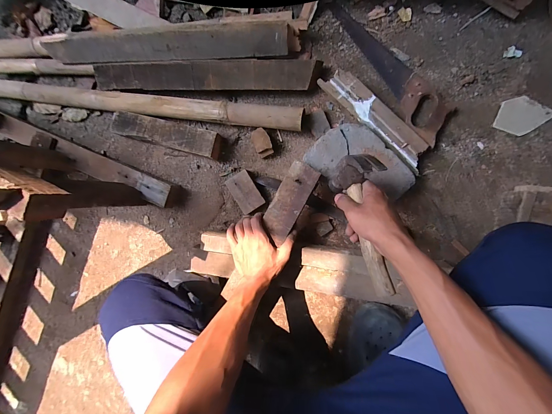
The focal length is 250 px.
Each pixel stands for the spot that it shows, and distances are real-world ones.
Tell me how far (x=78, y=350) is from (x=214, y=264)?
0.501 m

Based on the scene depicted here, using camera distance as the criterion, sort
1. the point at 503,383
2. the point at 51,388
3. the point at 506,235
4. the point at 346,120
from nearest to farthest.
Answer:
the point at 503,383 → the point at 506,235 → the point at 346,120 → the point at 51,388

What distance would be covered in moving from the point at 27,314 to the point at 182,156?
675mm

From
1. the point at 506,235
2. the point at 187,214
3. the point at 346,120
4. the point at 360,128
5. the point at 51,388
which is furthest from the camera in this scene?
the point at 51,388

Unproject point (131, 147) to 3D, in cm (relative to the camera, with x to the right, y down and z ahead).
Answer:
(-38.8, -16.2, 68.7)

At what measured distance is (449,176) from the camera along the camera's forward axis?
1.809 feet

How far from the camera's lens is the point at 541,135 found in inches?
20.24

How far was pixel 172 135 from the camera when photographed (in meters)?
0.614

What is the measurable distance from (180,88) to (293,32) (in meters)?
0.291

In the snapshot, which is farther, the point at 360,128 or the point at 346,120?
the point at 346,120

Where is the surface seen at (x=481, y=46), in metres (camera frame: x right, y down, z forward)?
(0.429, -0.335, 0.532)

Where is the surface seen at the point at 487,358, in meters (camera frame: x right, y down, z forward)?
(0.201, 0.144, 0.242)

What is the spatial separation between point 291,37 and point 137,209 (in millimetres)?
569

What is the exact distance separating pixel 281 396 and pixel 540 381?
12.79 inches

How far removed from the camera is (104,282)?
704 millimetres

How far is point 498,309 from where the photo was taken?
28.5 centimetres

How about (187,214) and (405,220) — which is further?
(187,214)

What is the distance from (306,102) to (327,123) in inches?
2.84

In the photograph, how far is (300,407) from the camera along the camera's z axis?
38.6 centimetres

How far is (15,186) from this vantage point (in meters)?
0.334

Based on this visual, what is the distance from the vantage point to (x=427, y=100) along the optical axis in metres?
0.547

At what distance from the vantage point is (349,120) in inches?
22.54

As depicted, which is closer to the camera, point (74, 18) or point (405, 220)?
point (405, 220)
